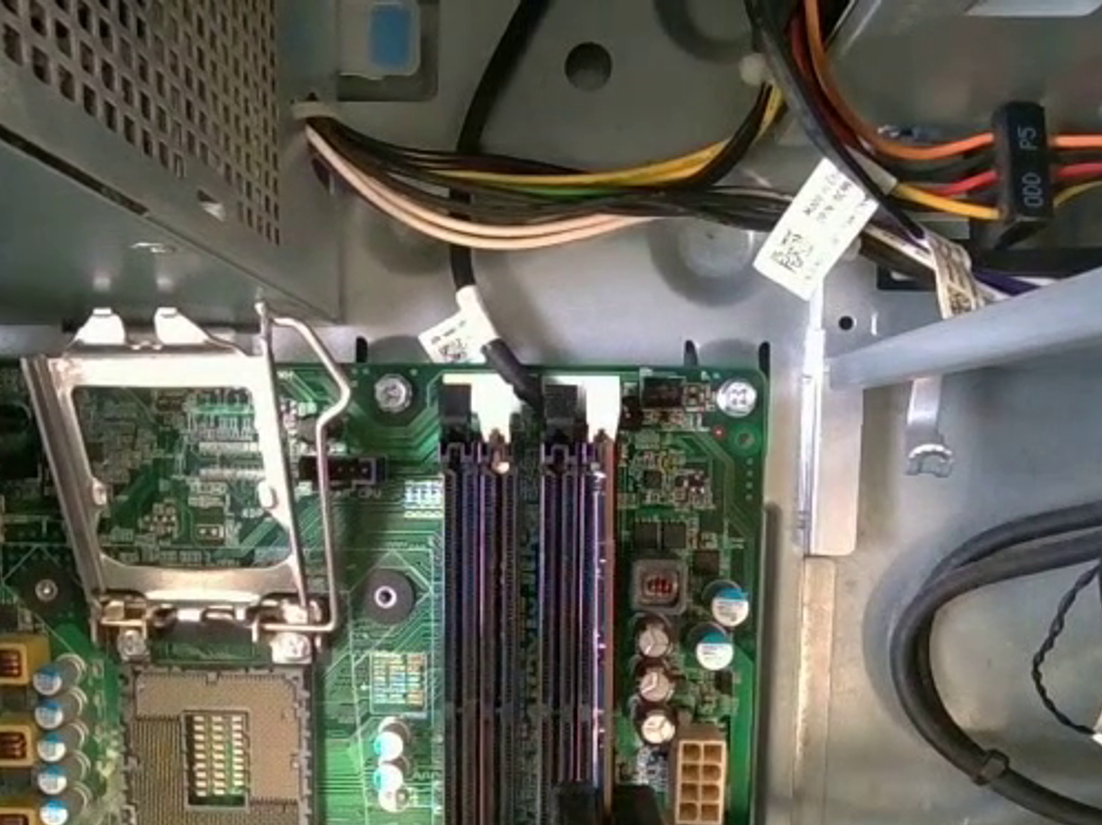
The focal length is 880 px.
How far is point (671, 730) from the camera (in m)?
0.178
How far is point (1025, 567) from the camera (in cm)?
18.7
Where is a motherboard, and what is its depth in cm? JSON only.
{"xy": [206, 653], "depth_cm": 19.0}
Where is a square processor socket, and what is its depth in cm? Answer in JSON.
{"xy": [217, 739], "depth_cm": 19.2}
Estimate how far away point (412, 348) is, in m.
0.192
